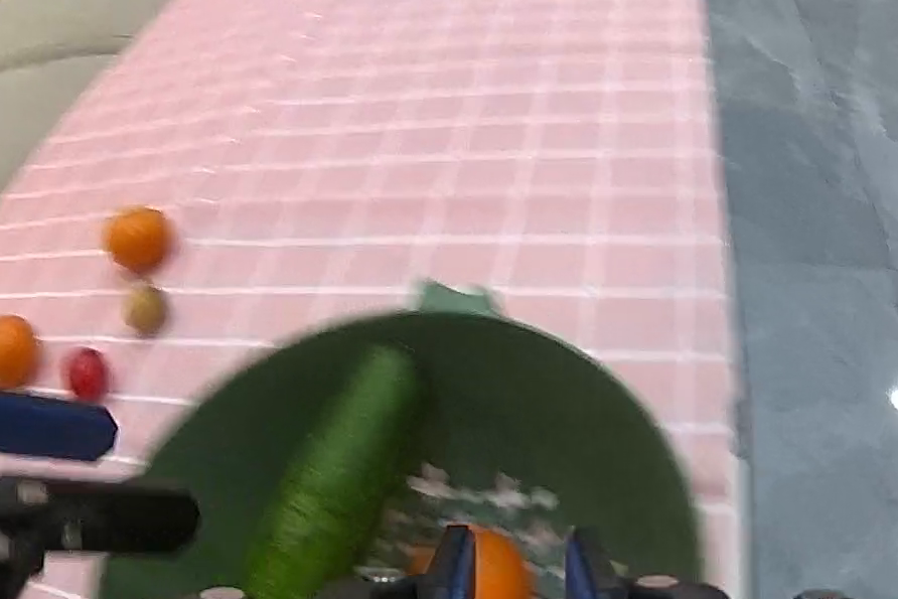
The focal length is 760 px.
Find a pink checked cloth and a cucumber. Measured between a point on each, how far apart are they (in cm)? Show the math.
Pink checked cloth: pixel (456, 81), depth ≈ 51.7 cm
Cucumber: pixel (321, 521), depth ≈ 24.0 cm
Gap in the image plane ≈ 25.9 cm
Depth gap = 51.7 − 24.0 = 27.7 cm
Distance = √(gap in the image plane² + depth gap²) = √(25.9² + 27.7²) = 37.9 cm
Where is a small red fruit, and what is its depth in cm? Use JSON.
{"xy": [87, 366], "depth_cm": 36.4}
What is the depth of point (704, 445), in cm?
31.2
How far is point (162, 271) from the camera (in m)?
0.432
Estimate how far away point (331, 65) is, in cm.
56.0
